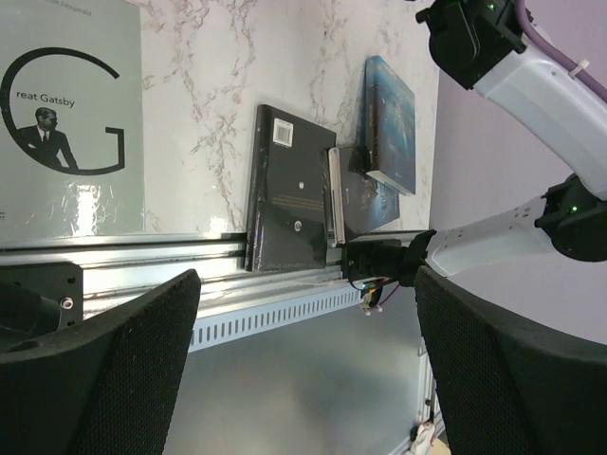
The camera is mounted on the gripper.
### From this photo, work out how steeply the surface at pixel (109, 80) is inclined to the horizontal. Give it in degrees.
2 degrees

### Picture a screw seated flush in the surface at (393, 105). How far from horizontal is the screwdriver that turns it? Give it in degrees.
80 degrees

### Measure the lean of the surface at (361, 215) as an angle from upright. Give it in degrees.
86 degrees

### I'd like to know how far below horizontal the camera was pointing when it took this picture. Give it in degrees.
42 degrees

